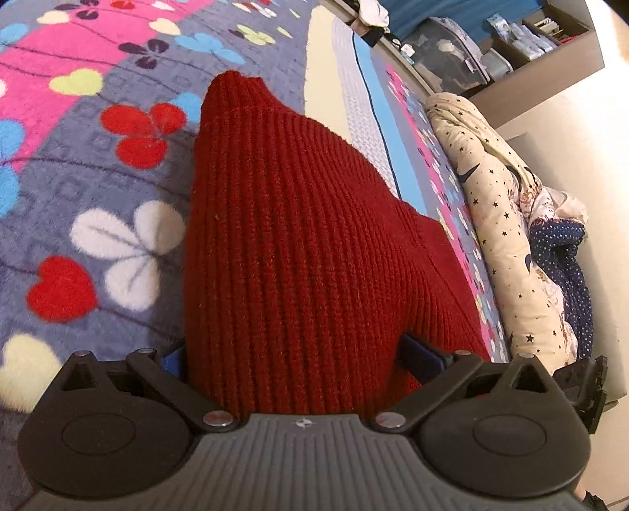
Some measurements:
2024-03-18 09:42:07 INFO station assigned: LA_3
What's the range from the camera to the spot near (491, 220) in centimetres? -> 80.9
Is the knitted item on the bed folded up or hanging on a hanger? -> It is folded up and lying on the bed.
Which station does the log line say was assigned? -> LA_3
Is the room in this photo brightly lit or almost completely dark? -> Brightly lit
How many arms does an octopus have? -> An octopus has eight arms.
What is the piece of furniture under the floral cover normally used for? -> Sleeping or resting
